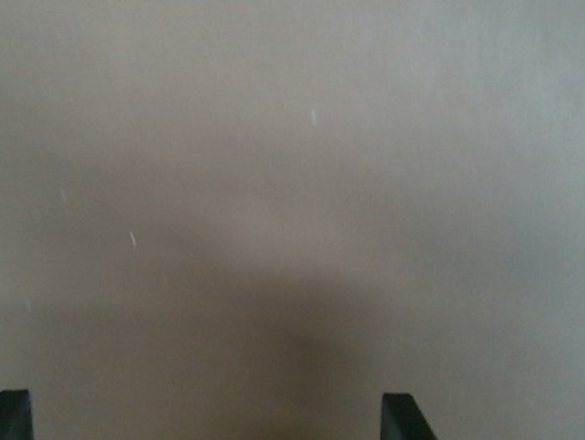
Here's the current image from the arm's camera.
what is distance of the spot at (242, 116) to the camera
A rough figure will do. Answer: From the lens, the spot at (242, 116) is about 25 centimetres away.
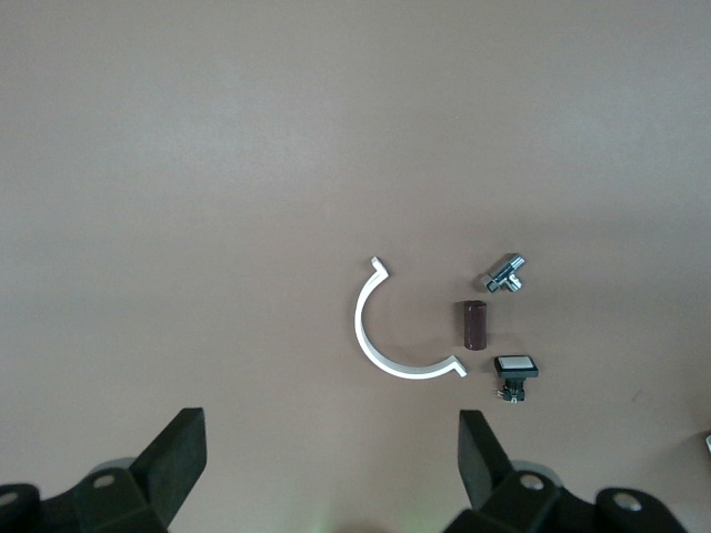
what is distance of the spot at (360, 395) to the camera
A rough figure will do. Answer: From the lens, the spot at (360, 395) is about 62 centimetres away.
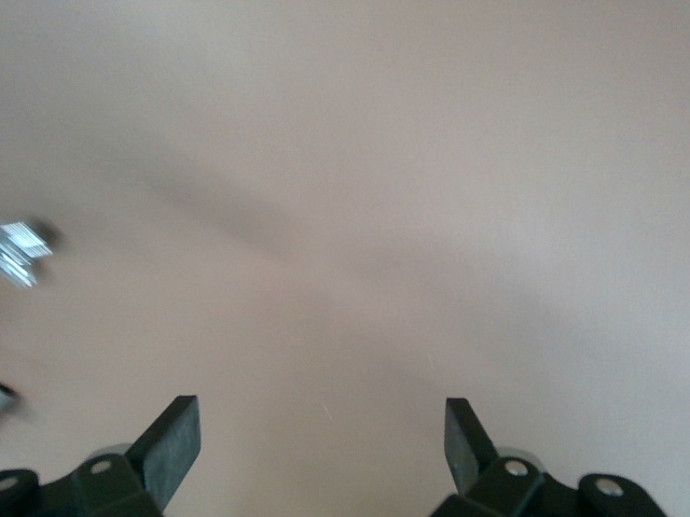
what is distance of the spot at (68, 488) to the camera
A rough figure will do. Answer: From the lens, the spot at (68, 488) is about 10 centimetres away.
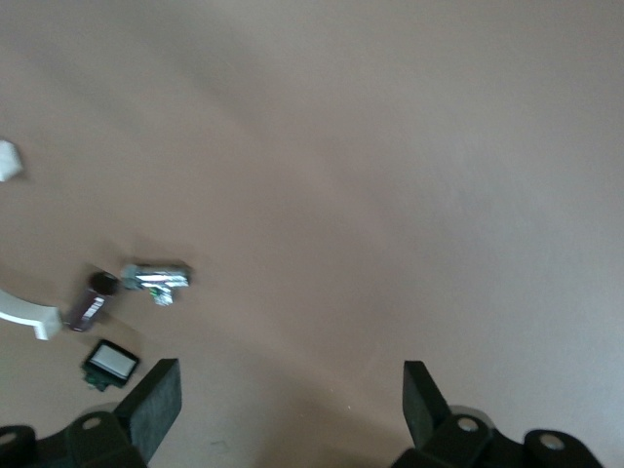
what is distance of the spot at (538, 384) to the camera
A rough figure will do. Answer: From the lens, the spot at (538, 384) is about 43 centimetres away.
